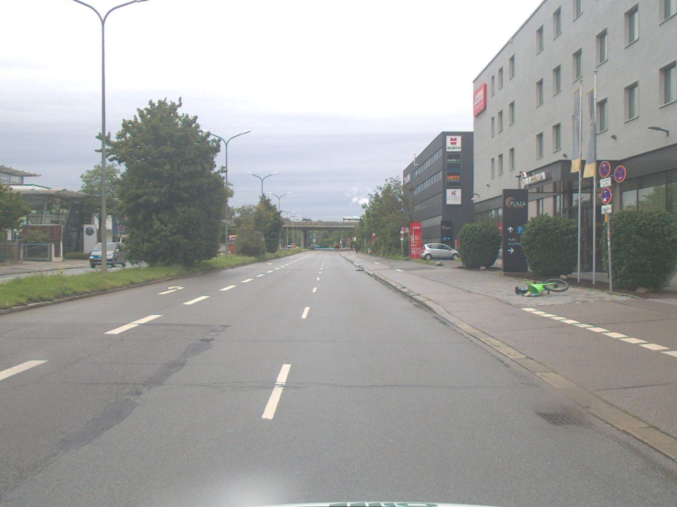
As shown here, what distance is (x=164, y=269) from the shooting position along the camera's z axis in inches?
1240

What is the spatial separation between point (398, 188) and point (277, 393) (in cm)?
6816

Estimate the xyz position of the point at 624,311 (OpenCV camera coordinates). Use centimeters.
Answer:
(575, 112, 1367)

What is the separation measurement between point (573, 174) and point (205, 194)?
18016mm

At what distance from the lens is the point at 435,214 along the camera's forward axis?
242 ft

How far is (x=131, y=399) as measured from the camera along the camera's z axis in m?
6.89

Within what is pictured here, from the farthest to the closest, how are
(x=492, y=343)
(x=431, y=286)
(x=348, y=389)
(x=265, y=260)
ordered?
(x=265, y=260) > (x=431, y=286) > (x=492, y=343) > (x=348, y=389)

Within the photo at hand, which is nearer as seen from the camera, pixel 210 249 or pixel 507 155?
pixel 210 249

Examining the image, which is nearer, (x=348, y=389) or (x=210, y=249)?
(x=348, y=389)

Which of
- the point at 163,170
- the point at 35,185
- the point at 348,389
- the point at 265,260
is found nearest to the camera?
the point at 348,389

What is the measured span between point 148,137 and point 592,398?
28941 millimetres

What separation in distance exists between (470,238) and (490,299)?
2196 cm

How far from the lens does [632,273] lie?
1919cm

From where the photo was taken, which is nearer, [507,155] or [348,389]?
[348,389]

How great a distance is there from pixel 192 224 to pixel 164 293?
1263cm

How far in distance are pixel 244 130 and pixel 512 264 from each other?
3200 centimetres

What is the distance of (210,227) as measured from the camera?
38.9m

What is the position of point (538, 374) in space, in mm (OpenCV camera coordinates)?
(2429, 1397, 8268)

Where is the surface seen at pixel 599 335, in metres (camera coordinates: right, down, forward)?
(4.09, 1.23, 10.68)

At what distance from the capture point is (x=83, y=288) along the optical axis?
19.6 m

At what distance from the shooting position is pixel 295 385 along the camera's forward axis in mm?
7739

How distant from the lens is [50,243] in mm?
63392

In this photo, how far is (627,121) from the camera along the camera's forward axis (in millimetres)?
29710
